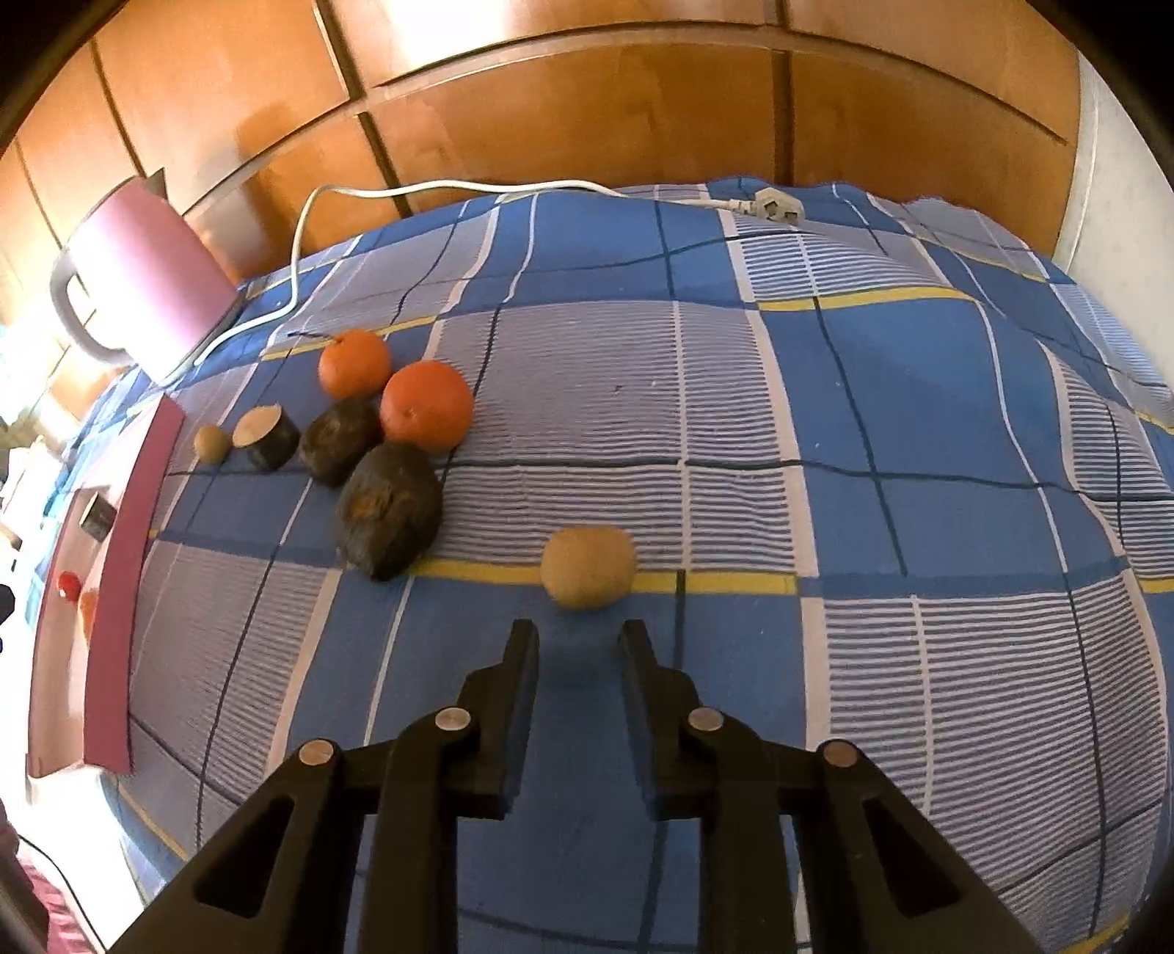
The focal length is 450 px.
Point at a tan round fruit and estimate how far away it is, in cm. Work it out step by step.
Location: (588, 564)
Endpoints: (540, 567), (636, 567)
Size in pixels = 636 - 540 = 96 px
True size: about 2.7 cm
Distance = focal length * true size / size in pixels = 450 * 2.7 / 96 = 12.7 cm
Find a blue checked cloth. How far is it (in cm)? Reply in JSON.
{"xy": [882, 459], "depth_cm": 14.3}
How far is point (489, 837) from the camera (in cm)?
9.7
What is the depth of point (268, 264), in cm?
41.0
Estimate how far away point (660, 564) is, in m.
0.14
